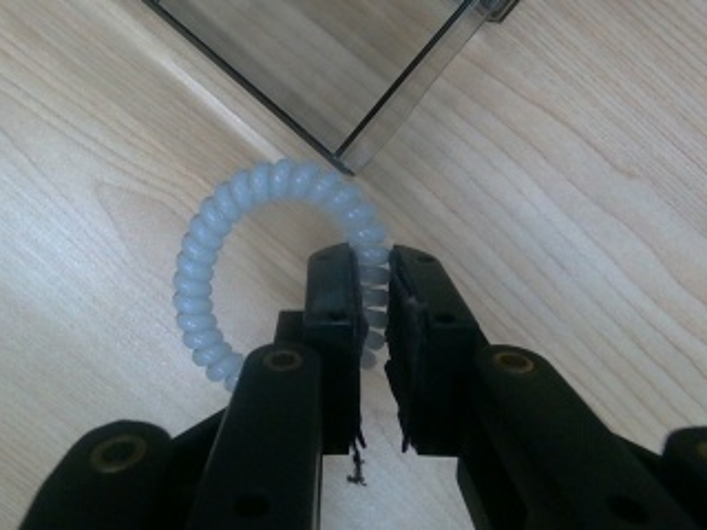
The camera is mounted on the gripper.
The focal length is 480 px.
Question: What distance separates the spot at pixel column 233, row 65 from the camera?
Answer: 167 mm

Question: For this image, determine the depth of the spot at pixel column 157, row 166.
Answer: 165 mm

Question: Could you estimate how far the spot at pixel column 34, row 85 is from the camera?
Answer: 159 mm

Question: How far is the spot at pixel column 666, row 51 to the spot at pixel column 171, row 78?
Answer: 183 mm

Question: Compute the depth of the spot at pixel column 171, row 78 in camera coordinates.
Answer: 164 mm

Question: How much distance separates the camera from the spot at pixel column 509, row 111?
Answer: 180 mm

